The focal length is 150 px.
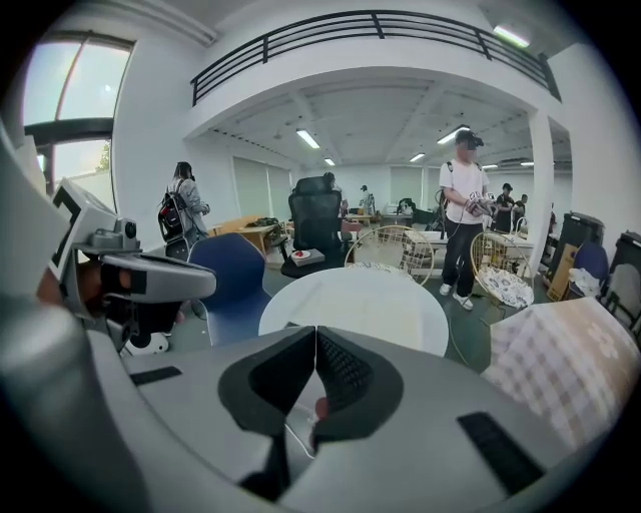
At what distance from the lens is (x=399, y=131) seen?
280.7 cm

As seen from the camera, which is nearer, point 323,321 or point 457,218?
point 323,321

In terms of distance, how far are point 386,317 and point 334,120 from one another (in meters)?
3.64

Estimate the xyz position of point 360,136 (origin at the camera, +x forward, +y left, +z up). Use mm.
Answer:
(3298, -1042, 3081)

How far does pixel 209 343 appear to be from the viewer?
99.9 centimetres

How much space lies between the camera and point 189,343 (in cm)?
96.7

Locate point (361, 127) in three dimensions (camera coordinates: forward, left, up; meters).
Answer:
(2.798, -0.935, 2.902)

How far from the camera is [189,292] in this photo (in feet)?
0.34

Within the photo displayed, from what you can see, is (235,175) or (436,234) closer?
(436,234)

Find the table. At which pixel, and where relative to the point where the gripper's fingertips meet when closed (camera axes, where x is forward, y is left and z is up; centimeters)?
[366, 304], offset (18.3, -9.9, -4.6)

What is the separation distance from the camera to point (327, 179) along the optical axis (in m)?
1.34

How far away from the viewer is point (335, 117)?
2.35m

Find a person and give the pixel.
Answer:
[463, 215]

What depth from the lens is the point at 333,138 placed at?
3.44m

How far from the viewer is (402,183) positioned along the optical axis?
15.942 ft

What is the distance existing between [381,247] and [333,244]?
7.420 feet

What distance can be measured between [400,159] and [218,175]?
563.9 cm

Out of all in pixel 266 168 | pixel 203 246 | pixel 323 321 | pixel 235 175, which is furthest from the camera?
pixel 266 168

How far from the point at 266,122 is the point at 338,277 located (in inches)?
135.30
